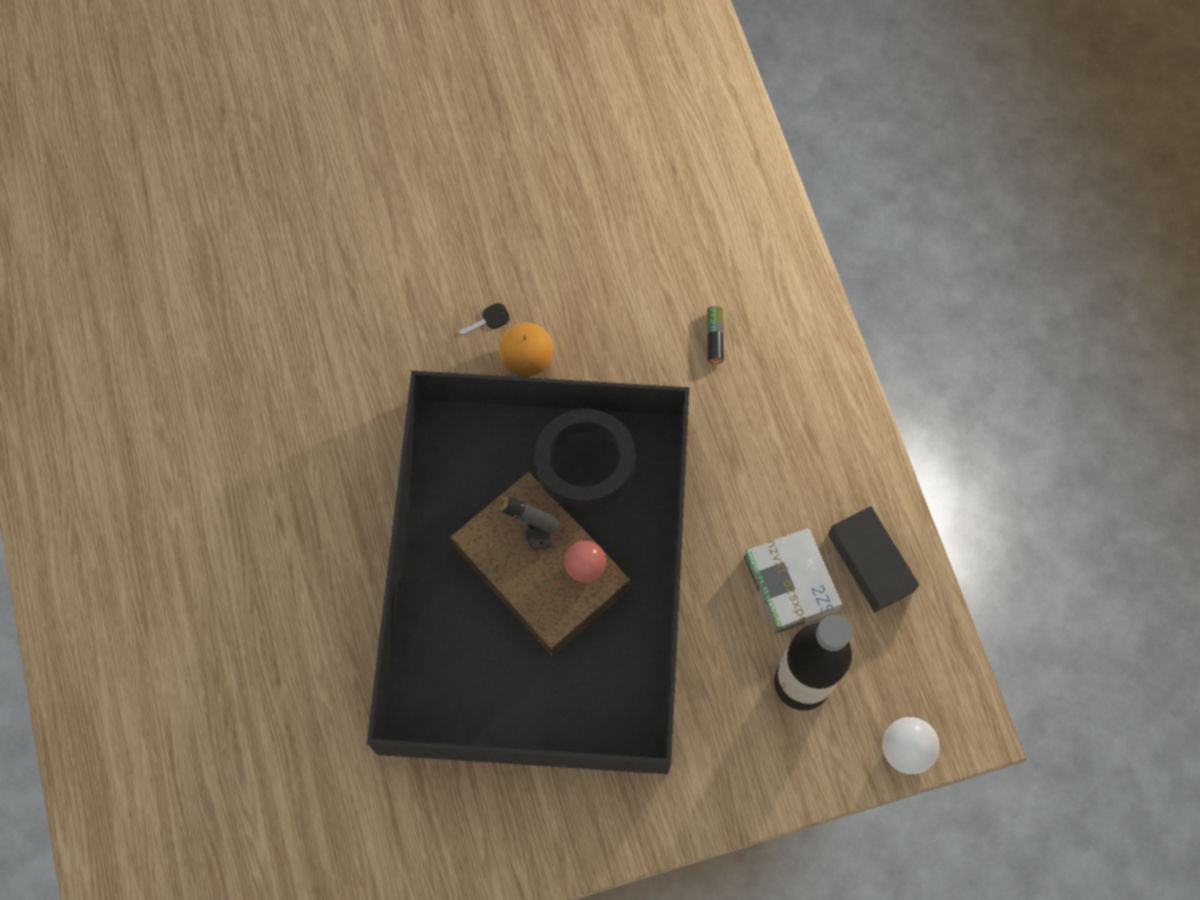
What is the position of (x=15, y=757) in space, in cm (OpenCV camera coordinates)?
(-92.6, 48.7, 235.2)

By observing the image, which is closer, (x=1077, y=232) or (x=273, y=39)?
(x=273, y=39)

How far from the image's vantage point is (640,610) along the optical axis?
5.187ft

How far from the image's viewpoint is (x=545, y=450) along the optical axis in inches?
62.19

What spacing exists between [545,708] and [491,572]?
5.98 inches

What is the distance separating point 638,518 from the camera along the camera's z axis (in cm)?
161.7

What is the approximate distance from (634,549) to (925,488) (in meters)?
1.04

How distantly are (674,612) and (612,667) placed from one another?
0.10m

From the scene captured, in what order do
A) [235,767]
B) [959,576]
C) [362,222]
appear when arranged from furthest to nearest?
[959,576] → [362,222] → [235,767]

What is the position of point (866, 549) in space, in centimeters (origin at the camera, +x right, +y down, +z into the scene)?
(28.3, 10.5, 157.4)

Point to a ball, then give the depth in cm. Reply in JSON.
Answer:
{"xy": [585, 561], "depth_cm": 151.5}

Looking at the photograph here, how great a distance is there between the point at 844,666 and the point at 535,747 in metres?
0.34

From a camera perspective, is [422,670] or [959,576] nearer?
[422,670]

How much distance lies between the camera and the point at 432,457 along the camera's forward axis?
164.1 cm

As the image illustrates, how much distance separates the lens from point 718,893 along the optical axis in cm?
228.0

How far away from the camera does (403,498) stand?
1572 millimetres

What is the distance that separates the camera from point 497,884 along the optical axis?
148.6cm

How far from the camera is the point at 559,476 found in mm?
1634
